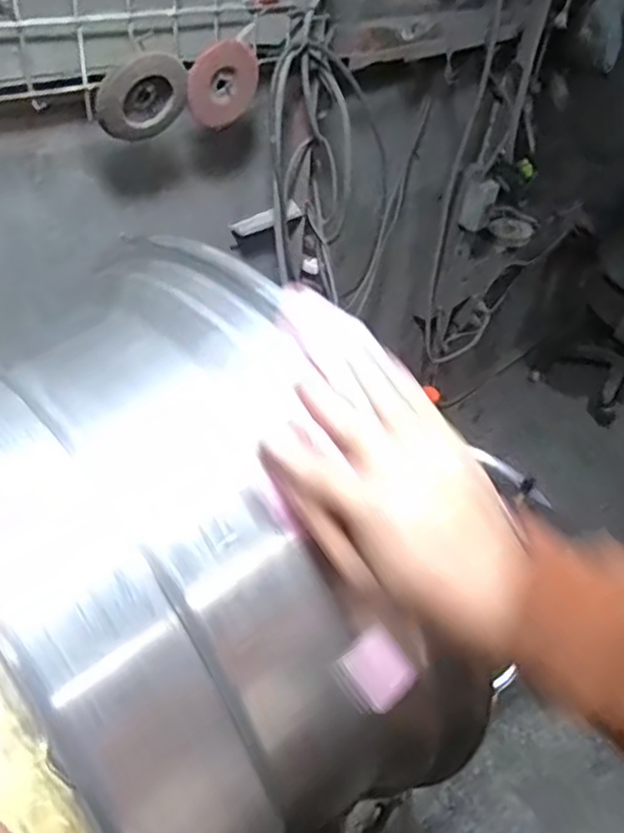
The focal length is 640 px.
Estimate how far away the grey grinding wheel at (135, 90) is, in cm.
62.5
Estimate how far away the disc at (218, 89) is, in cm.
69.1
